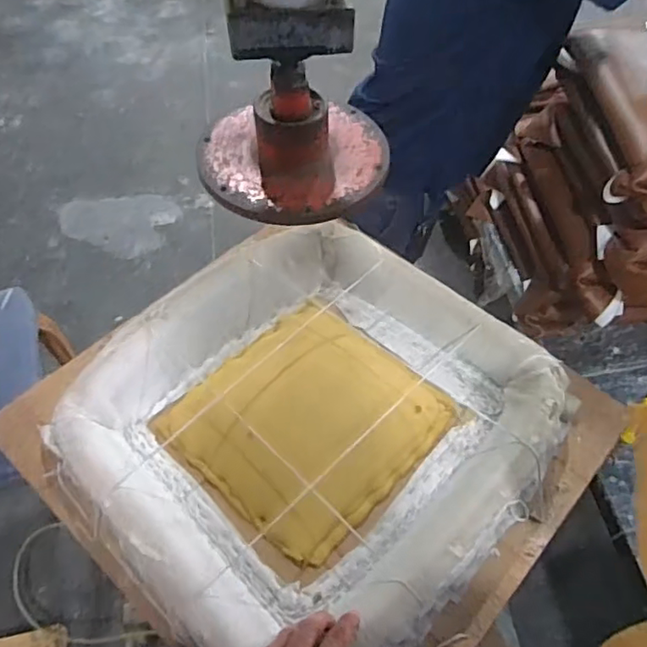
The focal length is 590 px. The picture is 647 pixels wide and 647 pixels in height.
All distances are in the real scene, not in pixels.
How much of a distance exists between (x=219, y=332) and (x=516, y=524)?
1.640 ft

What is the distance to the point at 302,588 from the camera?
2.279ft

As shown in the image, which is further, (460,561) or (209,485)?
(209,485)

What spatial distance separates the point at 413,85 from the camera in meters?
0.943

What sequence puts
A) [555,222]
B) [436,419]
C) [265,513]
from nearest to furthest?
[265,513], [436,419], [555,222]

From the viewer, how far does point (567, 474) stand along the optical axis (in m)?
0.767

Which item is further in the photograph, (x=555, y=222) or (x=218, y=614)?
(x=555, y=222)

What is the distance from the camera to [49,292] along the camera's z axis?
2.344m

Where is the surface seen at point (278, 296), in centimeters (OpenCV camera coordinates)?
(-7.0, -4.2, 95.0)

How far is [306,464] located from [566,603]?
4.327 feet

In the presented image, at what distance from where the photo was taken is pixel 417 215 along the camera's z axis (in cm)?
109.3

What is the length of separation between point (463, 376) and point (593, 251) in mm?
402

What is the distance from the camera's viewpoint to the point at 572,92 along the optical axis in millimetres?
1076

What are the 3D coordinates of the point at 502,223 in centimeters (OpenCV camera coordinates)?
(43.1, -23.8, 139.4)

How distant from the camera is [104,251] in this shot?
2427mm

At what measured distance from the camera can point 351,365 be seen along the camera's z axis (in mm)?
825

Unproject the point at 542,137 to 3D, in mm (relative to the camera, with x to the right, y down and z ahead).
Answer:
(451, -382, 1192)

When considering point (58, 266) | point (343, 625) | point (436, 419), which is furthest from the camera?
point (58, 266)

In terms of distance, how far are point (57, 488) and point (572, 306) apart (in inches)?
40.24

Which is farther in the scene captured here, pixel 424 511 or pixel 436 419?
pixel 436 419

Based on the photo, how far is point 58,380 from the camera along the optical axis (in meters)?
0.889

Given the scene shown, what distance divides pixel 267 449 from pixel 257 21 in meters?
0.527

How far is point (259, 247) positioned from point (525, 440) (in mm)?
490
